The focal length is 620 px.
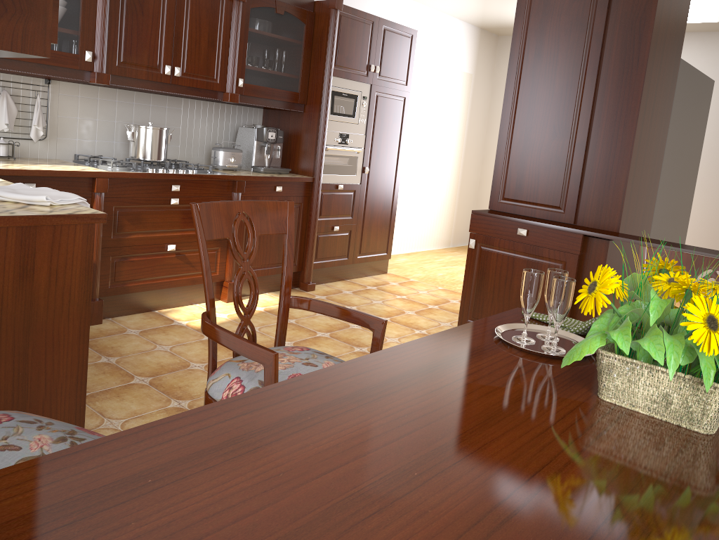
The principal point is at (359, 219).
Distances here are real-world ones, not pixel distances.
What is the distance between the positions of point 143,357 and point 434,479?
2.48 meters

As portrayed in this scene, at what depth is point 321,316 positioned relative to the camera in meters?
3.87

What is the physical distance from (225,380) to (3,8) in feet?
3.74

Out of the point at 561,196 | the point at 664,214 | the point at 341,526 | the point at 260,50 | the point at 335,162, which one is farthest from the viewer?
the point at 335,162

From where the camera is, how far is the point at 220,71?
380 centimetres

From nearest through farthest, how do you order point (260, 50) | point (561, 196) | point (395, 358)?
1. point (395, 358)
2. point (561, 196)
3. point (260, 50)

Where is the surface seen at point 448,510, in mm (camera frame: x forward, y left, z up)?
(656, -94, -306)

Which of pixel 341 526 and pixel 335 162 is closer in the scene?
pixel 341 526

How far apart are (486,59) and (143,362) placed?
17.8ft

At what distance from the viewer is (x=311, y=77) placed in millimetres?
4354

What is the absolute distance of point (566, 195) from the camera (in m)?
3.27

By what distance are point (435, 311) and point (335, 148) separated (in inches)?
53.7

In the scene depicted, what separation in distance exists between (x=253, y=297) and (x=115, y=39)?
2261mm

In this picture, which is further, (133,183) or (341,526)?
(133,183)

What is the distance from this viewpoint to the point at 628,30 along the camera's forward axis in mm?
3057

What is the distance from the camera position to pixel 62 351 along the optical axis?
1.90m

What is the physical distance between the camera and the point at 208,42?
369 centimetres

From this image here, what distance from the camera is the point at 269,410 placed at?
0.84m

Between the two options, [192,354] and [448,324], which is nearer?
[192,354]

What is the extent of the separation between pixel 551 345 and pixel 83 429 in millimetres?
891

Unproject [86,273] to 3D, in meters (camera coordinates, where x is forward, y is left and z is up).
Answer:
(1.92, 0.84, -0.17)

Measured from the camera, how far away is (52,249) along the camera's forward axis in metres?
1.82

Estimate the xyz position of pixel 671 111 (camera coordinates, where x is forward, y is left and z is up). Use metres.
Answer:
(3.47, -1.74, 0.61)
